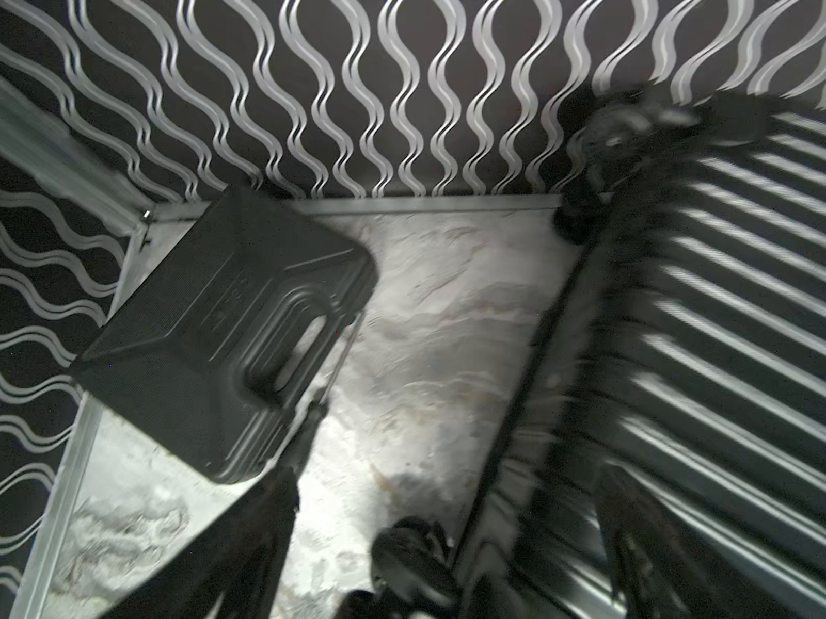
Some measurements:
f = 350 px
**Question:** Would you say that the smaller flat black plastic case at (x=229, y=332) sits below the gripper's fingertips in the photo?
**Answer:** No.

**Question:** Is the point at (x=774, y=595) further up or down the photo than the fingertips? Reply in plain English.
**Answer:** In the photo, the point at (x=774, y=595) appears further down.

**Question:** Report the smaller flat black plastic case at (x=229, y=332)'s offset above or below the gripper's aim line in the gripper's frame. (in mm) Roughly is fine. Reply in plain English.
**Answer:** Move 80 mm down.

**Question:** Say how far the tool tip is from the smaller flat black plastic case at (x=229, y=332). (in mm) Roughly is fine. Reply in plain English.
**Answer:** 299 mm, roughly.

